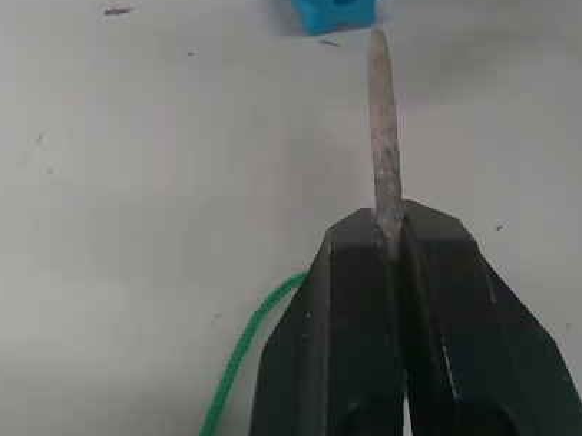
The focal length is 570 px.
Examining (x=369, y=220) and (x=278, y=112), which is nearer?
(x=369, y=220)

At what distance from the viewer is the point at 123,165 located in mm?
140

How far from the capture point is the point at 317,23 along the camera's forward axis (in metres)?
0.157

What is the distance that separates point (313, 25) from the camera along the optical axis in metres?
0.157

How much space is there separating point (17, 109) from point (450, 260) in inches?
4.67

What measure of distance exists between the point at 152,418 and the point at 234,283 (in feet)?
0.104

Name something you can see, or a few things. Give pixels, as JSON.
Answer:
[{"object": "lace", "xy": [222, 382]}]

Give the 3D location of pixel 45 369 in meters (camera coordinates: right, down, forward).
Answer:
(-0.049, 0.030, 0.120)

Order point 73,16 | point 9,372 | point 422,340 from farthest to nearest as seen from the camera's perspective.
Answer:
point 73,16 > point 9,372 > point 422,340

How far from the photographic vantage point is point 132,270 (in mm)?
129

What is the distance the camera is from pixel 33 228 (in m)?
0.132

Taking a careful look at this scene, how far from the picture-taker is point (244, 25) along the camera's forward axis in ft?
0.530

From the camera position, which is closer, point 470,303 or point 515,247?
point 470,303

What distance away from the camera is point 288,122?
149 millimetres

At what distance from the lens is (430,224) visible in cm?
8.3

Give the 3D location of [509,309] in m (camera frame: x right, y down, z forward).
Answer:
(0.027, 0.011, 0.068)

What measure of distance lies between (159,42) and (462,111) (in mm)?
86

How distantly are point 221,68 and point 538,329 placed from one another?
0.374 feet
